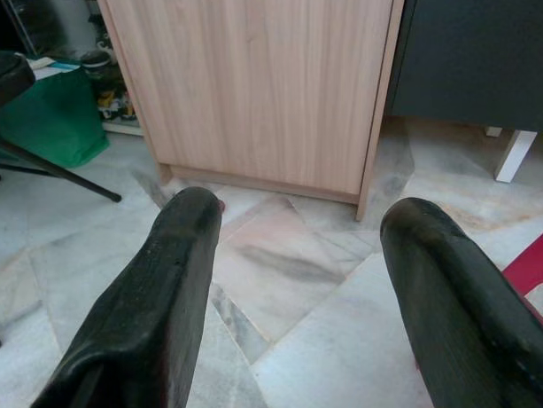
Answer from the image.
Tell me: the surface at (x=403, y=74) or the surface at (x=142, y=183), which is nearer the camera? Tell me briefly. The surface at (x=403, y=74) is closer.
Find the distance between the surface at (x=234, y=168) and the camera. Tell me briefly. About 91cm.
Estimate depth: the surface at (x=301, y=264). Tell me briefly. Looks like 83cm.
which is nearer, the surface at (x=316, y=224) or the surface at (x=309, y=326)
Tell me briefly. The surface at (x=309, y=326) sits closer.
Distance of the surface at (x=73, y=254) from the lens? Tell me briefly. It's roughly 88cm from the lens.
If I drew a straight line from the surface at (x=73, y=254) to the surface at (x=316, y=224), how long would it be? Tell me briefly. About 61cm, straight-line.
